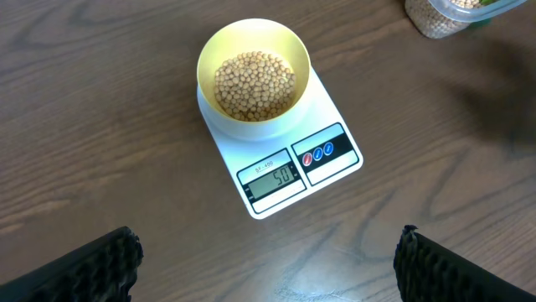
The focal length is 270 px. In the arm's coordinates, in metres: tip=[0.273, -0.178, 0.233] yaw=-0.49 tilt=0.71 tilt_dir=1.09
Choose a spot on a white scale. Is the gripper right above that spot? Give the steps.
White scale: pixel (281, 167)
Going straight down, the gripper lands at: (270, 230)
Error right in the picture ≈ 0.014 m
Error up in the picture ≈ 0.072 m
Picture right, in the arm's axes = (cos(yaw), sin(yaw)) = (cos(-0.49), sin(-0.49)) = (0.882, -0.471)
Picture up, in the arm's axes = (-sin(yaw), cos(yaw)) = (0.471, 0.882)
Move = error right * picture right + error up * picture up = 0.014 * (0.882, -0.471) + 0.072 * (0.471, 0.882) = (0.046, 0.057) m
Target = tip + move = (0.273, -0.178) + (0.046, 0.057) = (0.319, -0.121) m
Distance to move = sqrt(0.046^2 + 0.057^2) = 0.073 m
Lined up (within 0.02 m)? 0.073 >= 0.02, so no
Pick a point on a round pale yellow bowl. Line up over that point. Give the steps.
Round pale yellow bowl: pixel (252, 34)
Going straight down, the gripper lands at: (270, 230)
Error right in the picture ≈ -0.021 m
Error up in the picture ≈ 0.213 m
Picture right, in the arm's axes = (cos(yaw), sin(yaw)) = (cos(-0.49), sin(-0.49)) = (0.882, -0.471)
Picture up, in the arm's axes = (-sin(yaw), cos(yaw)) = (0.471, 0.882)
Move = error right * picture right + error up * picture up = -0.021 * (0.882, -0.471) + 0.213 * (0.471, 0.882) = (0.082, 0.198) m
Target = tip + move = (0.273, -0.178) + (0.082, 0.198) = (0.355, 0.020) m
Distance to move = sqrt(0.082^2 + 0.198^2) = 0.214 m
Already lined up (within 0.02 m)? 0.214 >= 0.02, so no
